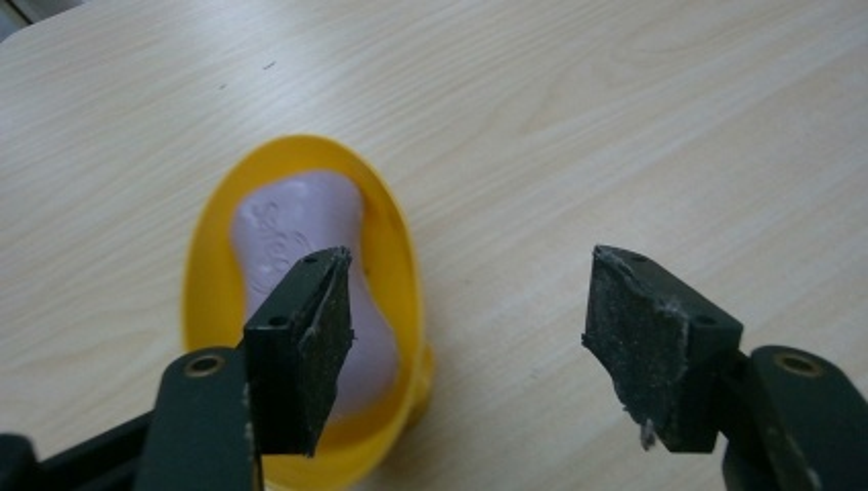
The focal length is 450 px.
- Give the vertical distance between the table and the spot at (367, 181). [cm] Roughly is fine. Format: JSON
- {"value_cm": 5}
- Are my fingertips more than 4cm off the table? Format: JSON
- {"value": true}
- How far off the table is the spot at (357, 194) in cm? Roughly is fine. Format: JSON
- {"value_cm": 5}
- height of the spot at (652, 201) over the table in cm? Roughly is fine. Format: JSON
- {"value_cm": 0}
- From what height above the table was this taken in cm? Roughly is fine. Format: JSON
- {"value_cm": 17}
